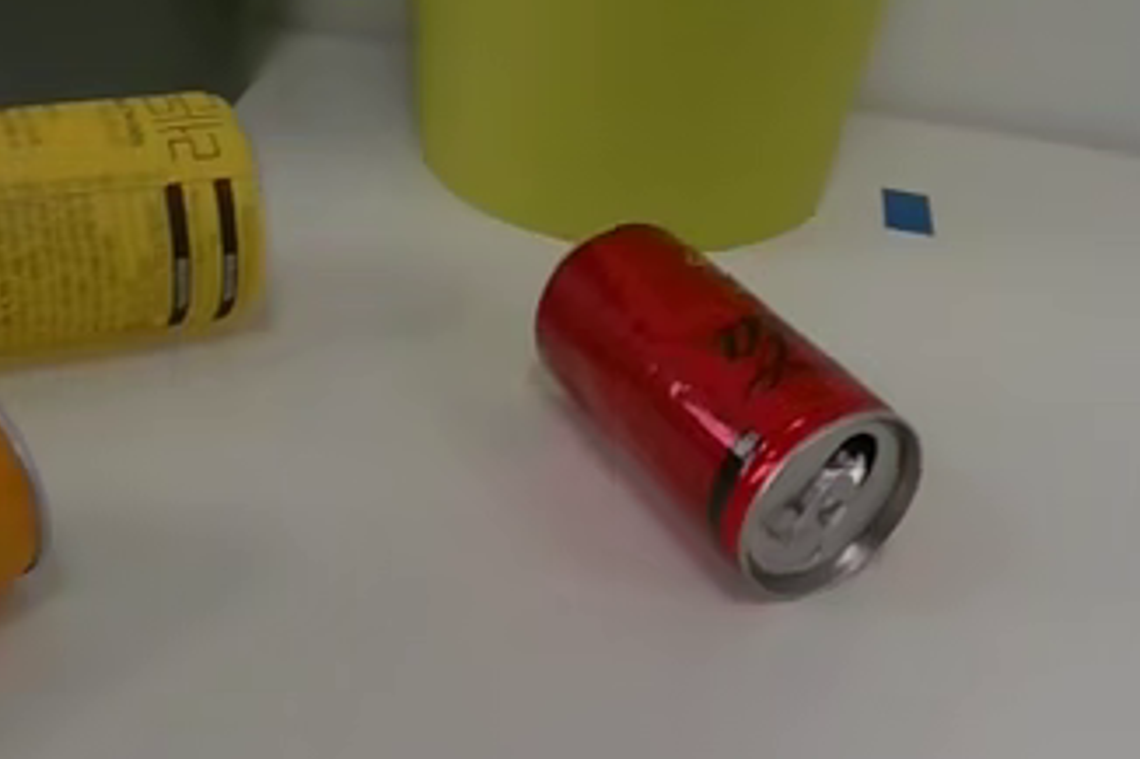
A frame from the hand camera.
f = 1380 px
Would you mind estimating how wide the red can is?
[1] 1.0 inches
[2] 3.8 inches
[3] 2.0 inches
3
What's the end-to-end length of the red can?
[1] 26.5 inches
[2] 14.5 inches
[3] 4.4 inches
[4] 8.0 inches
3
